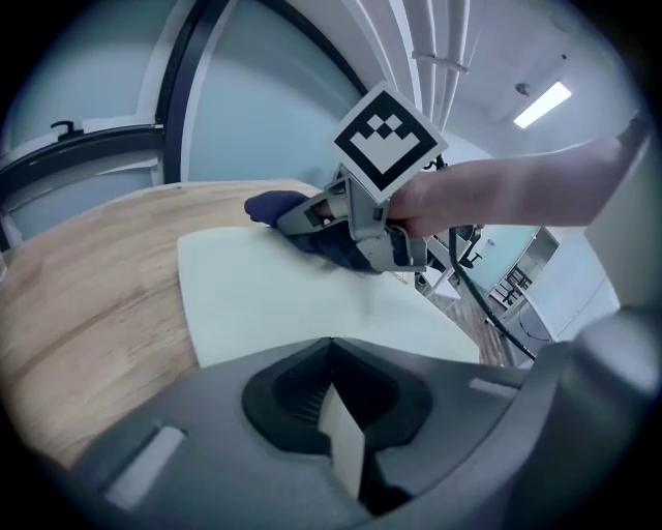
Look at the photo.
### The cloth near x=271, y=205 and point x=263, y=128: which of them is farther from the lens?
Point x=263, y=128, by depth.

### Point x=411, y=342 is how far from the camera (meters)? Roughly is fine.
I'd say 0.14 meters.

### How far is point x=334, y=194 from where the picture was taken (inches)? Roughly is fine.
Somewhere near 5 inches.

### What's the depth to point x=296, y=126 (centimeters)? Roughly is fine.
It's about 96 centimeters away.

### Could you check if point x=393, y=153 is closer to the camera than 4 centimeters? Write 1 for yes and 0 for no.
0

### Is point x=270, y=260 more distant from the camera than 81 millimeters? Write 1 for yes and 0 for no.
1

